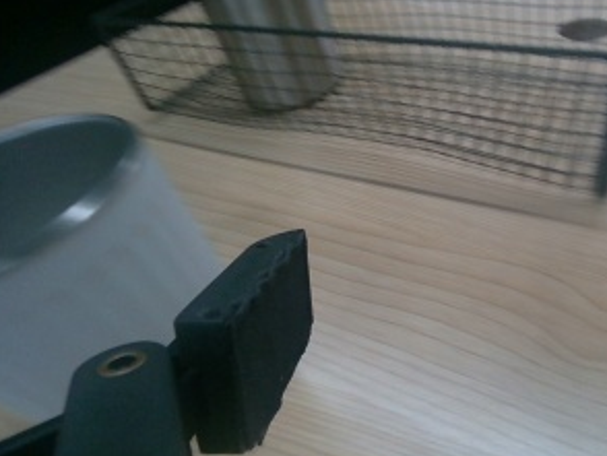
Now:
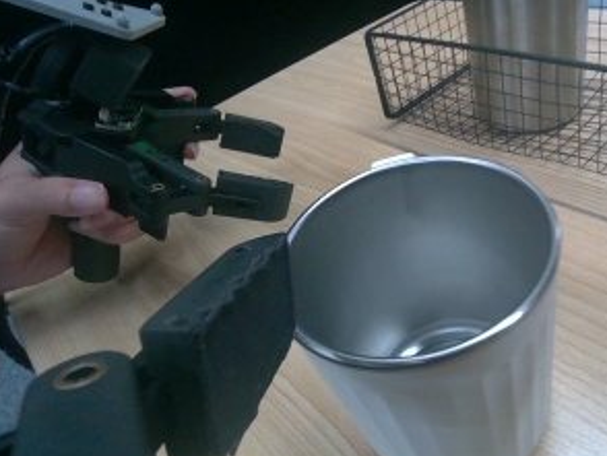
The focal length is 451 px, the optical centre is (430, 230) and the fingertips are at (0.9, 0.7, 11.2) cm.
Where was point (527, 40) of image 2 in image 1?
[262, 15]
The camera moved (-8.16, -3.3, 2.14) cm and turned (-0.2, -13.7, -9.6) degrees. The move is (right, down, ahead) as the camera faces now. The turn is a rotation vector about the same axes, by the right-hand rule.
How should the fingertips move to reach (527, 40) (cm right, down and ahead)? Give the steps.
In image 1: (262, 15)
Lens distortion: small
Corrected for the turn = (262, 15) rotated by (0.2, 13.7, 9.6) degrees = (412, 8)
Disparity in x = 412 − 527 = -115 px
Pixels from centre = 412 − 430 = -18 px
Depth = (focal length × move right − pixels from centre × move ahead) ÷ disparity = (451 × (-8.16) − (-18) × 2.14) ÷ (-115) = (-3680.16 − (-38.52)) ÷ (-115) = -3641.64 ÷ (-115) = 31.7 cm
Right of the camera ≈ 6.9 cm
Down from the camera ≈ -13.5 cm
From the fingertips = (right, down, depth) − fingertips = (6.9, -13.5, 31.7) − (0.9, 0.7, 11.2) = (6.0, -14.2, 20.5) cm
If I closed now, would that point be between the fingertips? no
